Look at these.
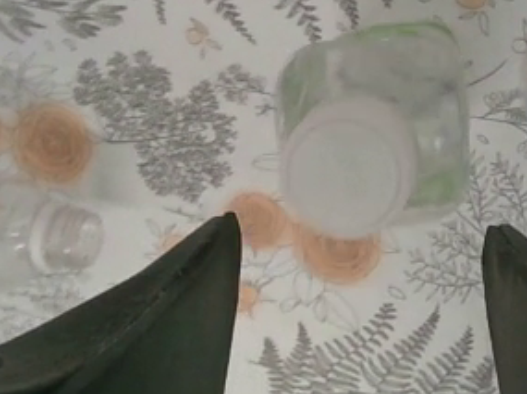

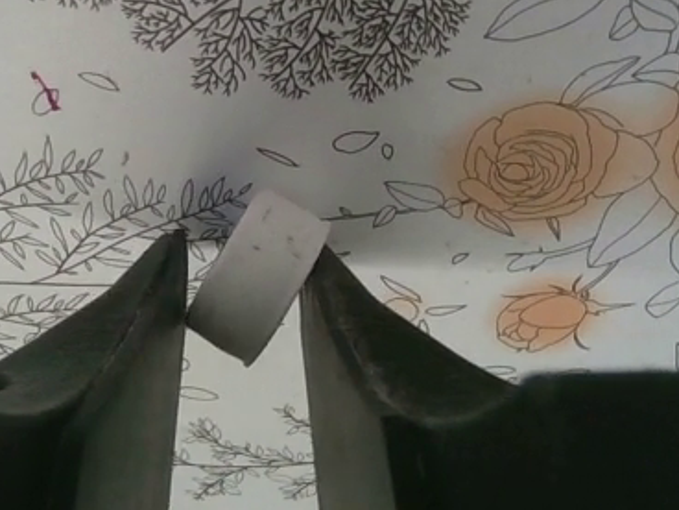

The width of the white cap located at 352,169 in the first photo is 32 mm.
